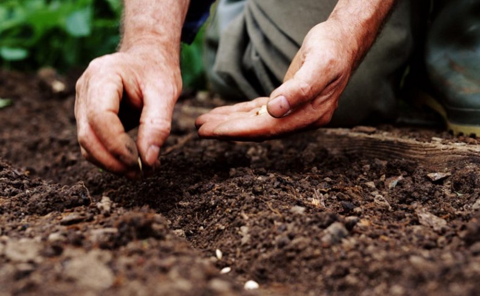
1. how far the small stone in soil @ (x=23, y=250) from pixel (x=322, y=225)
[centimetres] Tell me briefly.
Just about 28.4 centimetres.
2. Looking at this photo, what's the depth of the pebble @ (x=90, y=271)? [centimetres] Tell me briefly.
Around 62.4 centimetres.
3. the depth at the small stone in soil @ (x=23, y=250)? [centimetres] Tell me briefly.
Maybe 66.3 centimetres.
